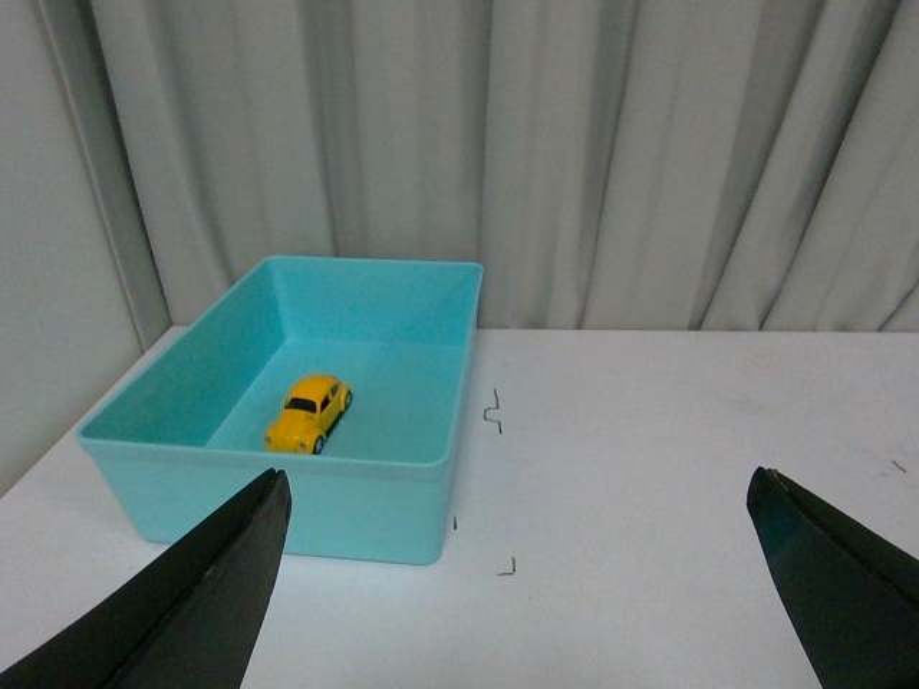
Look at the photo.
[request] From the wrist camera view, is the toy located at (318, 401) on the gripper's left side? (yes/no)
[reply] yes
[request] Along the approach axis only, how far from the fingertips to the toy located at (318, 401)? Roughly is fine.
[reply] 12 in
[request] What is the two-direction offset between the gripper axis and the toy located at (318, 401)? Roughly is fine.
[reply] 5 in left / 8 in down
